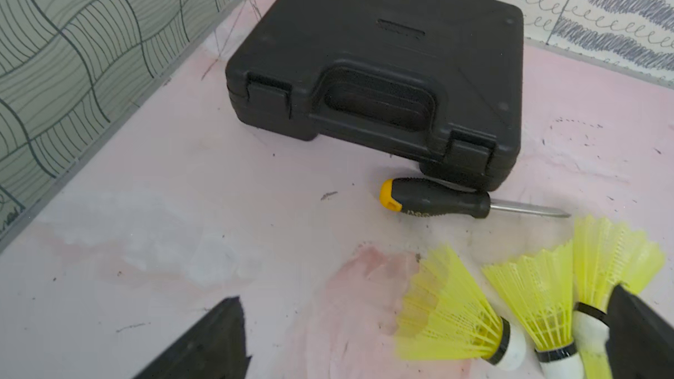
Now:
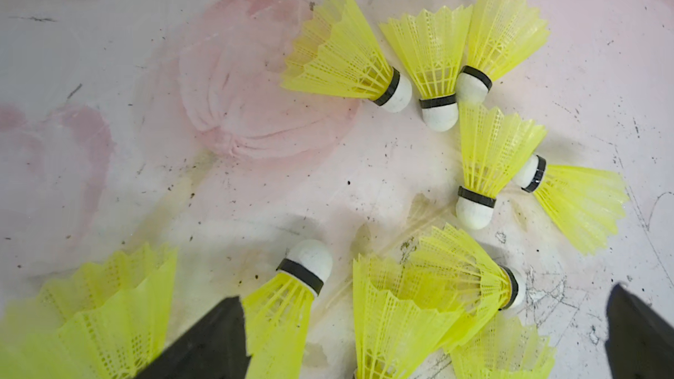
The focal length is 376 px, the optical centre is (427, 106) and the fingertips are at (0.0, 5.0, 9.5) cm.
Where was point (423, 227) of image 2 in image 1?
out of view
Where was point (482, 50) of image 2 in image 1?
[593, 283]
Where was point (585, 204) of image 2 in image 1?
out of view
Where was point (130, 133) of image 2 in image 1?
out of view
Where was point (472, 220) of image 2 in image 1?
out of view
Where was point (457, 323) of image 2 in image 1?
out of view
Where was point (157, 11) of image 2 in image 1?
[292, 287]
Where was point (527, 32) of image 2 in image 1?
[638, 258]
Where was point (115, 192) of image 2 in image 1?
out of view
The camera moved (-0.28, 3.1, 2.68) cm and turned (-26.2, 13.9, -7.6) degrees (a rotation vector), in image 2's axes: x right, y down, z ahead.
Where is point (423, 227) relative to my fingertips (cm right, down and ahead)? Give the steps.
In image 1: out of view, so can't triangulate
Estimated depth ≈ 25.4 cm
Right of the camera ≈ -0.3 cm
Down from the camera ≈ 7.7 cm
Offset = (right, down, depth) - fingertips = (-0.3, 7.7, 25.4) - (0.0, 5.0, 9.5) = (-0.3, 2.7, 15.9) cm
Would closing now pinch that exact spot? no
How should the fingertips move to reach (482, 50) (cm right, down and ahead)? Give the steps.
In image 1: (593, 283)
Lens distortion: small, but non-square pixels can throw off triangulation
Estimated depth ≈ 27.1 cm
Right of the camera ≈ 4.0 cm
Down from the camera ≈ -3.8 cm
Offset = (right, down, depth) - fingertips = (4.0, -3.8, 27.1) - (0.0, 5.0, 9.5) = (4.0, -8.8, 17.6) cm
Would closing now pinch that exact spot? no
